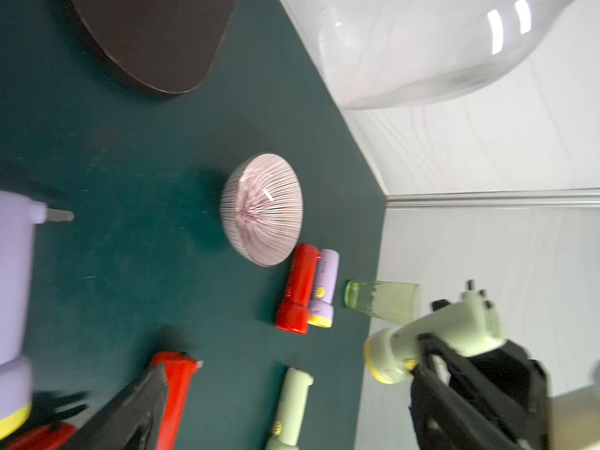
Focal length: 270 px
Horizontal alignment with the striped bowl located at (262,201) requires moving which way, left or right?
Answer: left
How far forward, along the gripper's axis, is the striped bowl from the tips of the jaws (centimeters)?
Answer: 24.5 cm
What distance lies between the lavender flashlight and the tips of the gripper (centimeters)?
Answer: 34.5 cm
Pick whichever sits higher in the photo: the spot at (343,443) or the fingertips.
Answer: the fingertips
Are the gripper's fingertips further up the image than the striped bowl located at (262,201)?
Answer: no
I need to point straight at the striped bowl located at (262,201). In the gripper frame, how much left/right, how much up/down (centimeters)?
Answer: left 3.2 cm / down 3.0 cm
